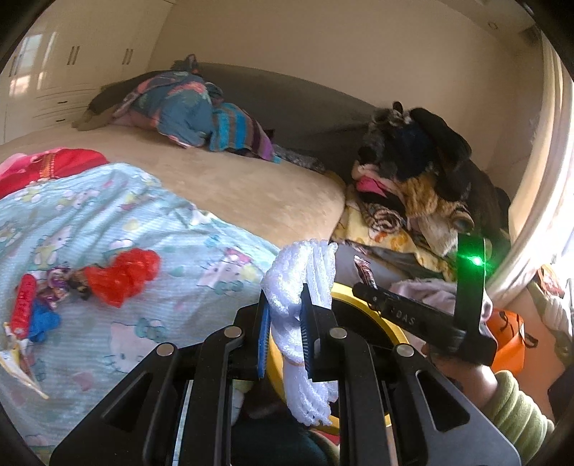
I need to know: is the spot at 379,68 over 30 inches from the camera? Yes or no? yes
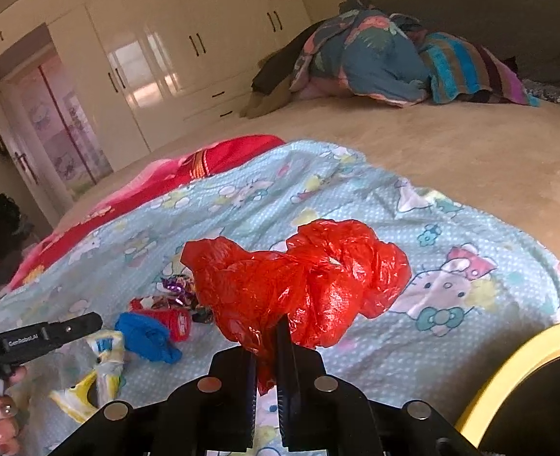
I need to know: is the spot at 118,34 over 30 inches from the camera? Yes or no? yes
